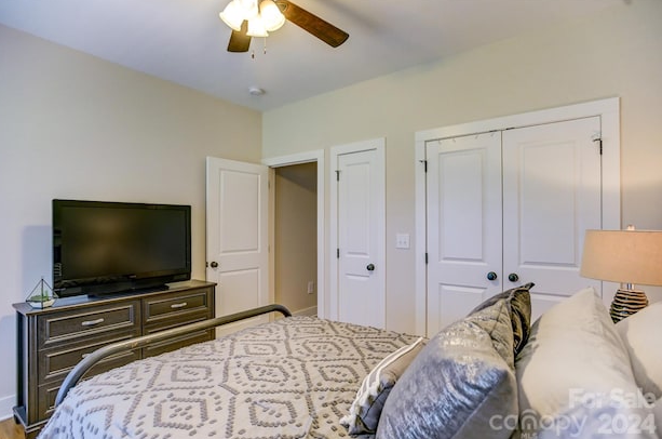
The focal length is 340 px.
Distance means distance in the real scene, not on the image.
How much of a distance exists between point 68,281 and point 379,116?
2.81 metres

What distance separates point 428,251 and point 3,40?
3446 mm

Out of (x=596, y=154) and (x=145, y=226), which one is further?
(x=145, y=226)

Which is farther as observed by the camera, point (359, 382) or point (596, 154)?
point (596, 154)

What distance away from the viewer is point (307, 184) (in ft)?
16.0

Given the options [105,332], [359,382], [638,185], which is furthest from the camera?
[105,332]

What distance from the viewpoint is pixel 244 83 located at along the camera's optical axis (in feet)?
10.9

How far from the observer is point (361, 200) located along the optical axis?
10.9 feet

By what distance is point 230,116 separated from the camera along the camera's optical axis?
151 inches

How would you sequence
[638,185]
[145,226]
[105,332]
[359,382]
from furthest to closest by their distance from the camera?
[145,226]
[105,332]
[638,185]
[359,382]

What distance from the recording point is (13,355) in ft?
7.92

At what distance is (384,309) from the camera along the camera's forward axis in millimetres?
3100

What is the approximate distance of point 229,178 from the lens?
3.67m

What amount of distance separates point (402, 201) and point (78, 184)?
2.65 m

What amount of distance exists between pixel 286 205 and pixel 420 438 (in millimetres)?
3935

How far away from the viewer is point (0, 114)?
93.3 inches

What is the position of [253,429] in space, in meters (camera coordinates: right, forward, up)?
(-0.23, 1.00, -0.62)

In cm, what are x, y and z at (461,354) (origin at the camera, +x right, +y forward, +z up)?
(28, 73, -29)

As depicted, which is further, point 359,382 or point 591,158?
point 591,158

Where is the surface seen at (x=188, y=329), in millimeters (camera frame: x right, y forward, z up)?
(-718, 1723, -553)

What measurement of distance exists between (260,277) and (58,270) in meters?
1.91

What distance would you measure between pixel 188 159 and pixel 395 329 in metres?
2.60

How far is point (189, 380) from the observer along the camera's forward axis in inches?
51.8
